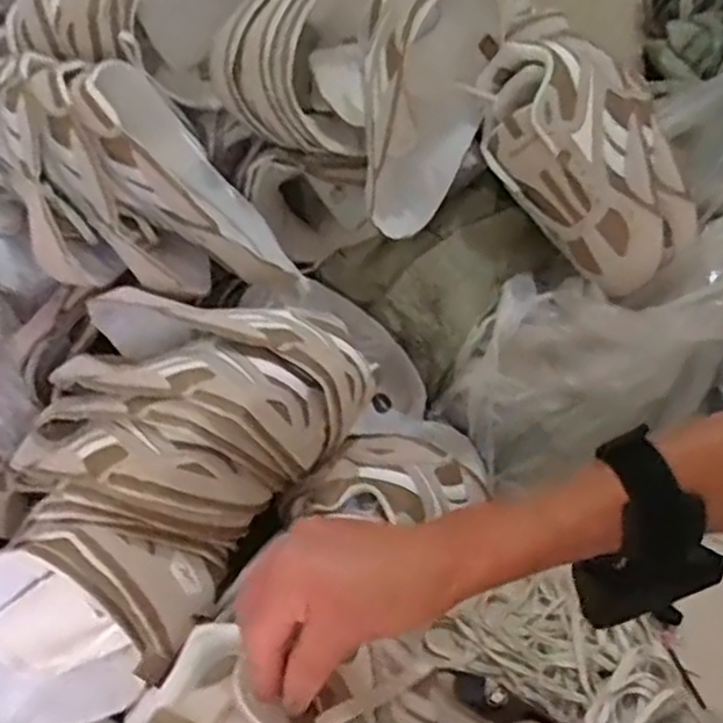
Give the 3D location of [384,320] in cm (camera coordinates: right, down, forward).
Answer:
(2.9, -4.3, 83.2)

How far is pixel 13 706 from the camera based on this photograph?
72.0cm

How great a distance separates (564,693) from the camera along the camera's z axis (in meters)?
0.68

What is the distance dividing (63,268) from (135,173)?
0.356 feet

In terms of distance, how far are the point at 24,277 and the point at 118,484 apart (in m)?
0.26

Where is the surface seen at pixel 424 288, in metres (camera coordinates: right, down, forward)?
(0.072, -0.077, 0.814)

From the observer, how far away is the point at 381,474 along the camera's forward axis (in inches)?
27.64

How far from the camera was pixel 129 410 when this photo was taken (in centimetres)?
64.5

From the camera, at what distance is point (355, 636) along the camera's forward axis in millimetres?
309

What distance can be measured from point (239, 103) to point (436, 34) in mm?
219

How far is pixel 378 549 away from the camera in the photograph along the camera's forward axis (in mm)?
317

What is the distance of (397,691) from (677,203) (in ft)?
2.09

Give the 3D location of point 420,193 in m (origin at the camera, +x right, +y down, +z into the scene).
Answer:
(0.065, -0.172, 0.788)

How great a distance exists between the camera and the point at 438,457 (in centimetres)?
72.8

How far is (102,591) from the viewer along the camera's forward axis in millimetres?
632

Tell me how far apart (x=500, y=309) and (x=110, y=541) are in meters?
0.44

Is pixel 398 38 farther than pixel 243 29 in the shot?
No

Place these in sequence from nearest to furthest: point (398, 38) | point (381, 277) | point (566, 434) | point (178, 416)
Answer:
point (178, 416), point (398, 38), point (566, 434), point (381, 277)

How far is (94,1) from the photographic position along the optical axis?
0.78m

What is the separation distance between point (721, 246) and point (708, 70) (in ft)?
1.63

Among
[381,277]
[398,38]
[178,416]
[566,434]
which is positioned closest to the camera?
[178,416]

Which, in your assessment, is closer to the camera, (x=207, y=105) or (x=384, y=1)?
(x=384, y=1)

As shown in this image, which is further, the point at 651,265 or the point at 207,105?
the point at 207,105
